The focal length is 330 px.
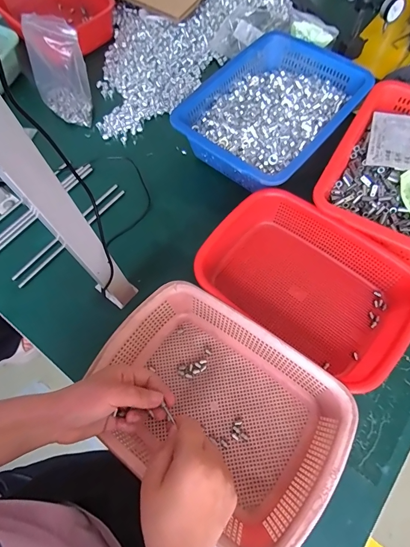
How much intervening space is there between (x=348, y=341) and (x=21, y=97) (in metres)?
0.828

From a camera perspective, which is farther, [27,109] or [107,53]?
[107,53]

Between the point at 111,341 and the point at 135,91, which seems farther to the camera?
the point at 135,91

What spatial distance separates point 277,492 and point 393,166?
1.644 feet

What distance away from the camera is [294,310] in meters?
0.512

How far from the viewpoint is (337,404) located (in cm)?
38.9

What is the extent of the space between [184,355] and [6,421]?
0.245m

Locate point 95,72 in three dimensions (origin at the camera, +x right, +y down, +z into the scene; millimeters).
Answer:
(-252, -463, 757)

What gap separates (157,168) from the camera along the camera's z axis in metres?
0.651

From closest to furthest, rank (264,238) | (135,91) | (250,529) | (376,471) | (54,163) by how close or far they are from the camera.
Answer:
(250,529) < (376,471) < (264,238) < (54,163) < (135,91)

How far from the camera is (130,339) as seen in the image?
1.461 ft

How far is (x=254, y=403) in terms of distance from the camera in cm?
46.1

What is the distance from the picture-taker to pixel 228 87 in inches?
24.43

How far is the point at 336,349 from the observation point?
0.485m

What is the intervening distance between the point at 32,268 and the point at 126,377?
1.070ft

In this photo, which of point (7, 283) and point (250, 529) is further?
point (7, 283)

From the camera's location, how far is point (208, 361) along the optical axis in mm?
483

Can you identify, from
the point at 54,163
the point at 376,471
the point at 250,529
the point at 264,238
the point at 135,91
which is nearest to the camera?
the point at 250,529

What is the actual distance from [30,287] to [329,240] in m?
0.494

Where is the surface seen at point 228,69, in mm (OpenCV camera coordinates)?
(44, -378, 612)

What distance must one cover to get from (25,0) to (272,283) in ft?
3.374

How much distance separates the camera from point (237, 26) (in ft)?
2.485

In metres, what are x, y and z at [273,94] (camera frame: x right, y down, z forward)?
(0.128, -0.336, 0.621)
